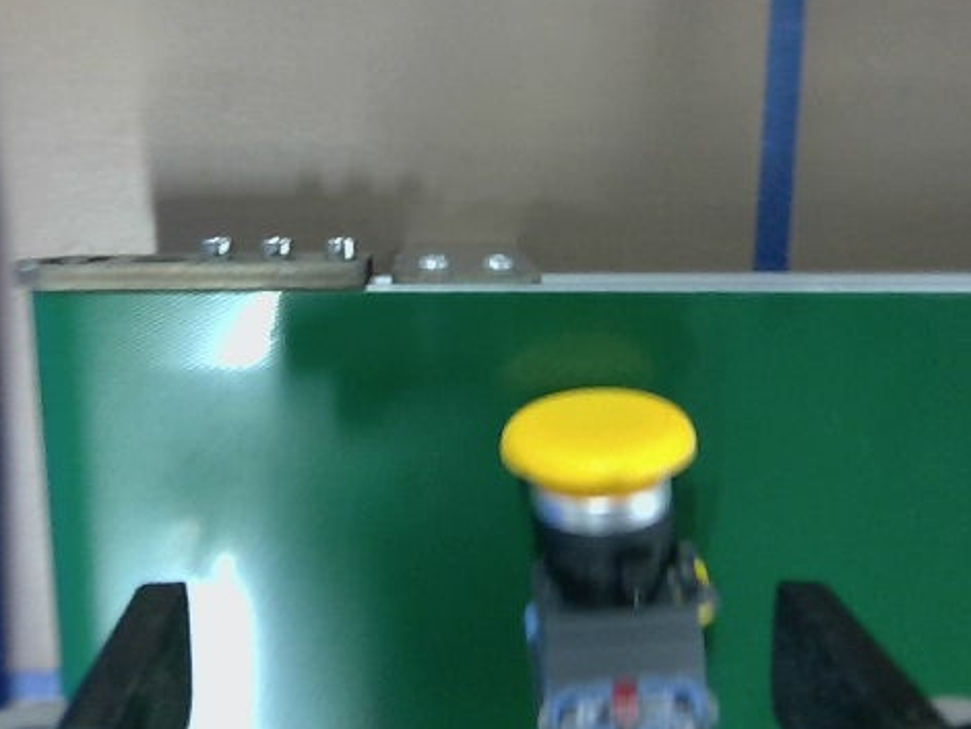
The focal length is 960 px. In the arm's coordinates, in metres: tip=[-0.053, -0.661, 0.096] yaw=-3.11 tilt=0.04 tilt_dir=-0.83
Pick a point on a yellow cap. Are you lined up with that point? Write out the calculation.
Yellow cap: pixel (583, 440)
Going straight down, the gripper lands at: (480, 484)
Offset right in the image: about 0.022 m
Offset up in the image: about 0.013 m
Image right, in the arm's axes = (cos(yaw), sin(yaw)) = (cos(-3.11), sin(-3.11)) = (-1.000, -0.032)
Image up, in the arm's axes = (-sin(yaw), cos(yaw)) = (0.032, -1.000)
Move = offset right * image right + offset up * image up = 0.022 * (-1.000, -0.032) + 0.013 * (0.032, -1.000) = (-0.022, -0.014) m
New position = tip + move = (-0.053, -0.661) + (-0.022, -0.014) = (-0.075, -0.675) m
Distance to move = sqrt((-0.022)^2 + (-0.014)^2) = 0.026 m
Lined up (within 0.02 m)? 0.026 >= 0.02, so no
